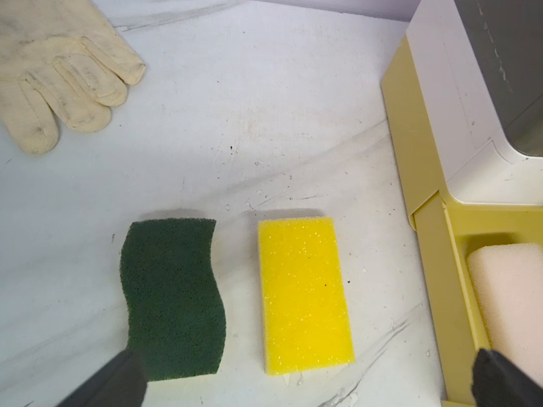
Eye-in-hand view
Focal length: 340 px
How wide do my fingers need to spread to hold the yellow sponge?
~6.7 centimetres.
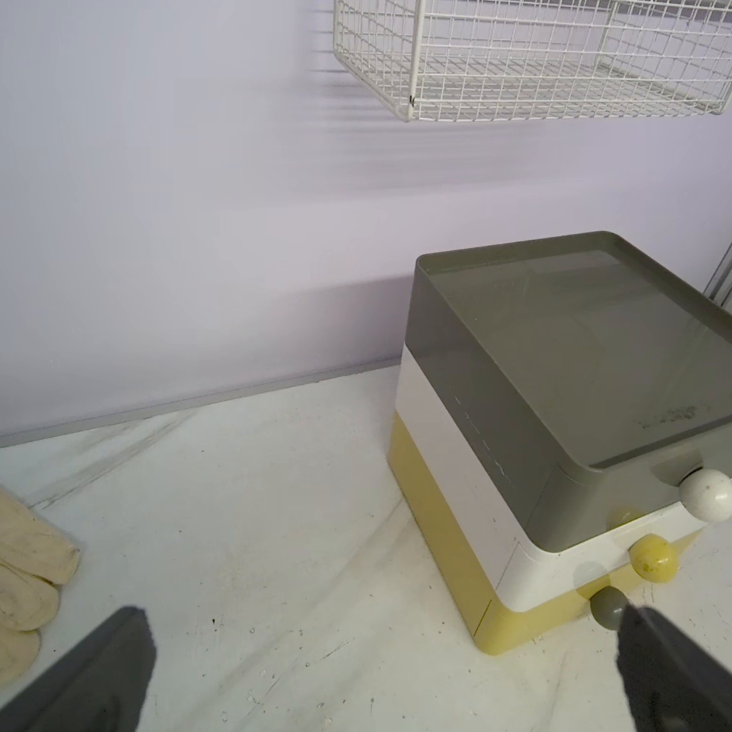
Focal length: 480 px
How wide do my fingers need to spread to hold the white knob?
~2.8 centimetres.
